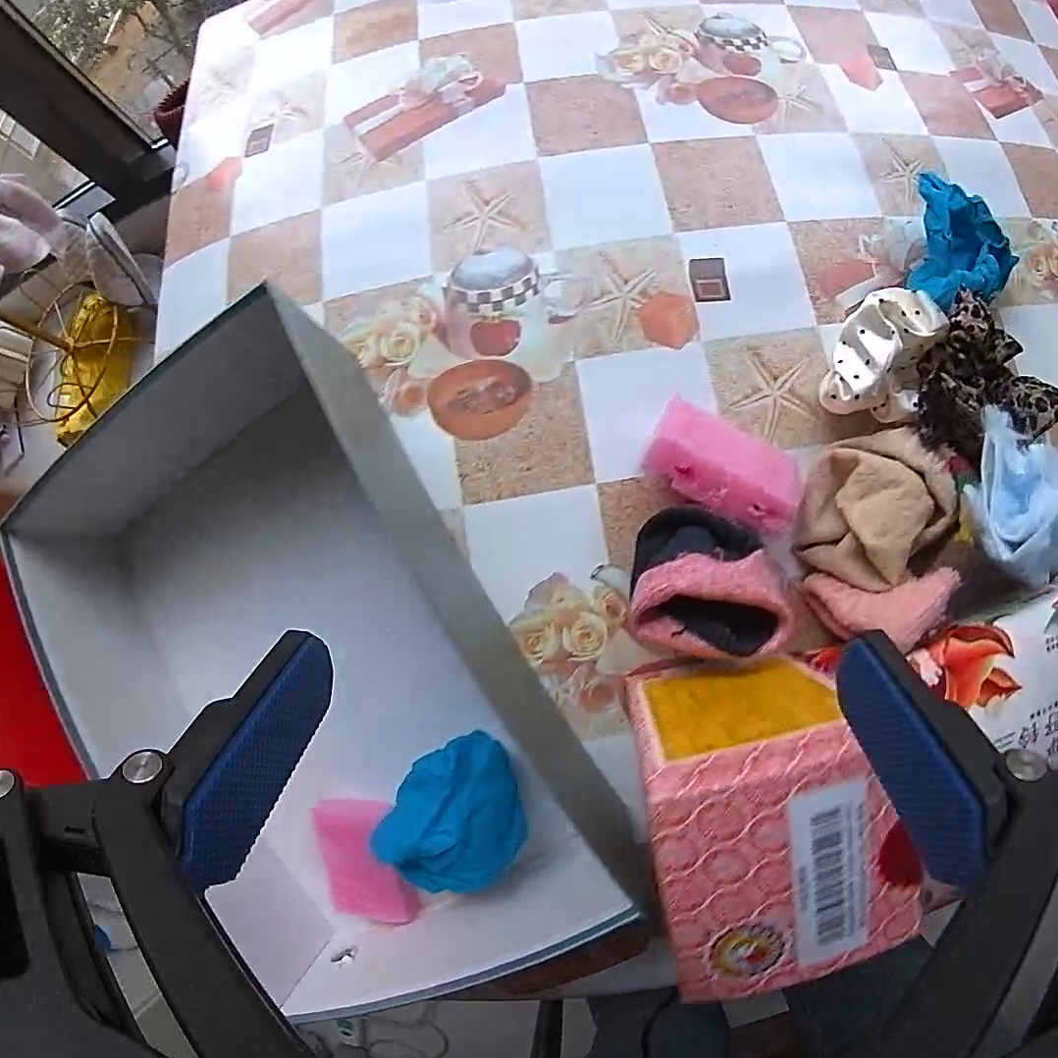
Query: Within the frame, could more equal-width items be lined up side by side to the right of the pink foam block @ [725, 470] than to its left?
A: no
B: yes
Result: A
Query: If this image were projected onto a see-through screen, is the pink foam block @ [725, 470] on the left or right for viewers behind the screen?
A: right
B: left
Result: B
